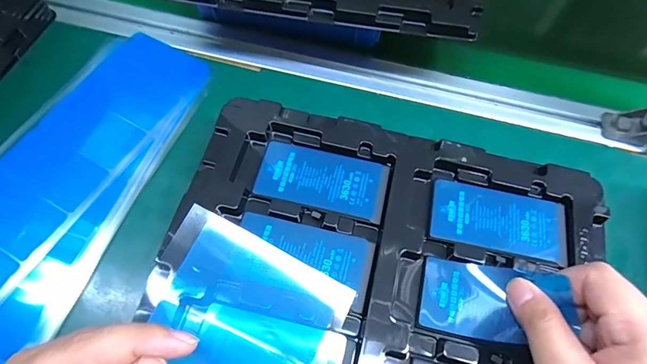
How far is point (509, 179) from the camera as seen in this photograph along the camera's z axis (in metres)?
0.271

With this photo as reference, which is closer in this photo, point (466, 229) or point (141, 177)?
point (466, 229)

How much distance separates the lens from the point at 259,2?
317mm

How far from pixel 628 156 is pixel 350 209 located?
0.273m

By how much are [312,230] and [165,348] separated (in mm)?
113

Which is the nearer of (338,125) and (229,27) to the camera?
(338,125)

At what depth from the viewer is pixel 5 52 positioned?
36.0cm

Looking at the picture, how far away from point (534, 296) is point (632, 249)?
0.553 feet

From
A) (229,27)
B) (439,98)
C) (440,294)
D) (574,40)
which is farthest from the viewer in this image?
(574,40)

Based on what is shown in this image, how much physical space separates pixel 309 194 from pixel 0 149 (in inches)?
10.45

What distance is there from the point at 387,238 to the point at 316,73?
198mm

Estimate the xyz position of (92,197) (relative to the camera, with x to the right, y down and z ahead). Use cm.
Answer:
(-18.1, 1.2, 30.5)

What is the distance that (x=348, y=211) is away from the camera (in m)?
0.259

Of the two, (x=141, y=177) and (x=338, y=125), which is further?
(x=141, y=177)

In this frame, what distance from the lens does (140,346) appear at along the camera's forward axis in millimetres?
163

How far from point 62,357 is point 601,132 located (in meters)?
0.424

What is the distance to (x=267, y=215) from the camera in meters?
0.257

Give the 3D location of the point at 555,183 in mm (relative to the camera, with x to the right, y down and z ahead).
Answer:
(159, 1, 267)

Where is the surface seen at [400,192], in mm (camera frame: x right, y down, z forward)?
(52, 7, 262)

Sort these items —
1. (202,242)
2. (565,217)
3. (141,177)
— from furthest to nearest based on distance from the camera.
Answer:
(141,177) → (565,217) → (202,242)

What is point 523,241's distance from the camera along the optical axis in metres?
0.253

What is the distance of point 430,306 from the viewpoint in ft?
0.764

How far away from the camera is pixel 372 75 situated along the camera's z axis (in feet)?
1.255
